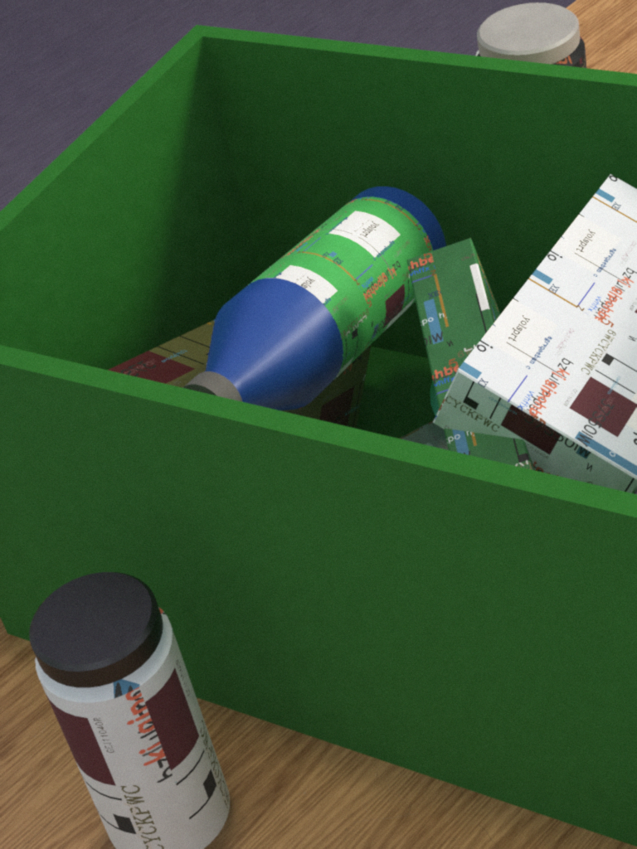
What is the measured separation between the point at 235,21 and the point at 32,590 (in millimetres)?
2625

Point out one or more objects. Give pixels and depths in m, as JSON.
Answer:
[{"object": "bottle", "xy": [319, 303], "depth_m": 0.824}]

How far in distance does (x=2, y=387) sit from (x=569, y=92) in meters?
0.333

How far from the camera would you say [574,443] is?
70.5 centimetres

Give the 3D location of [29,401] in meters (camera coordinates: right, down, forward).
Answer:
(-0.134, -0.011, 0.759)

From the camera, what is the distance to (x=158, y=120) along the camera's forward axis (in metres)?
0.934

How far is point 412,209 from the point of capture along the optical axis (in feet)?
2.958

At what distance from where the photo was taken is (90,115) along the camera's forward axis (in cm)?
315.6

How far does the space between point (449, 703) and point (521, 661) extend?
0.062 metres

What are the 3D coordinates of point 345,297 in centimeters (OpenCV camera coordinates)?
(1.4, -6.5, 83.7)

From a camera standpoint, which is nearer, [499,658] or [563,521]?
[563,521]

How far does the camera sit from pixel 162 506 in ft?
2.504

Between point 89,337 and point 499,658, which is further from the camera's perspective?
point 89,337

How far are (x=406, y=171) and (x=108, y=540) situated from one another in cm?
29.2

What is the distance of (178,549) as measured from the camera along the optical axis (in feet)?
2.562

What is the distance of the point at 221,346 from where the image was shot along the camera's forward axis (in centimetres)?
80.9

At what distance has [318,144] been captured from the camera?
0.968m

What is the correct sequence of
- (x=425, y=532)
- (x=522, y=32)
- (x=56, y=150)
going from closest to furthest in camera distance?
(x=425, y=532) < (x=522, y=32) < (x=56, y=150)
